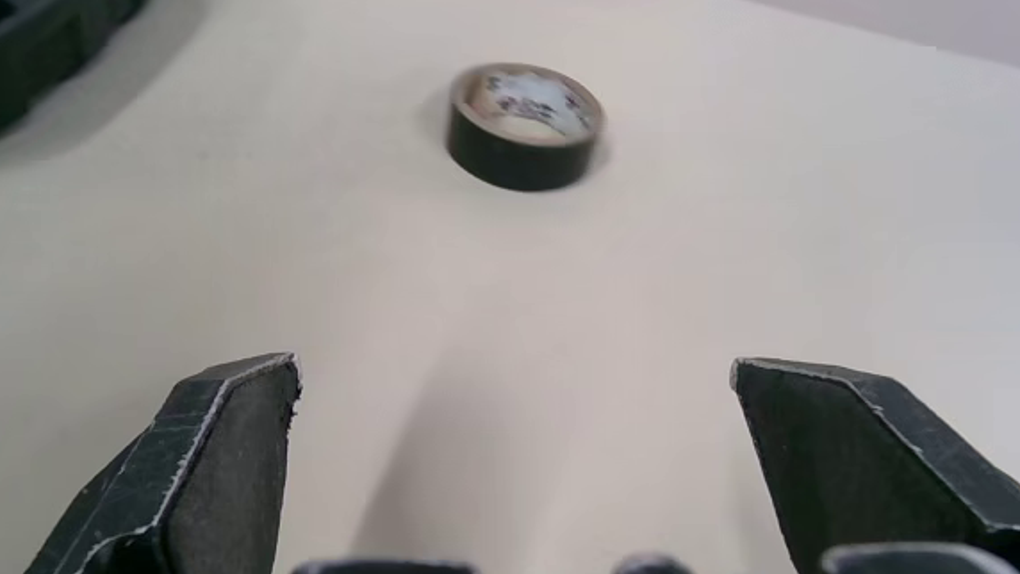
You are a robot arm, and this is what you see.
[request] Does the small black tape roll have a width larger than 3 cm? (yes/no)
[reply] yes
